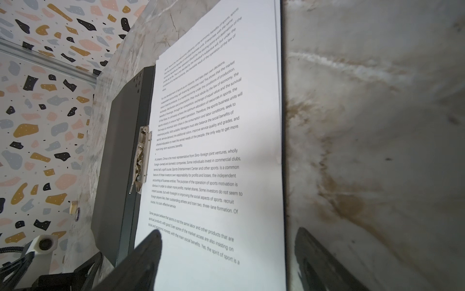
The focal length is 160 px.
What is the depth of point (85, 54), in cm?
59.0
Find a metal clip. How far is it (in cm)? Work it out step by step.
Location: (141, 159)
Edge pixels: (137, 191), (145, 126)
Size in the image = √((145 - 137)² + (191 - 126)²) = 65 px
Real size ≈ 9.7 cm
Depth = focal length · real size / size in the image = 160 · 9.7 / 65 = 23.9 cm
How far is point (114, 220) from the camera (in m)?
0.289
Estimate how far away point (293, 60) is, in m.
0.115
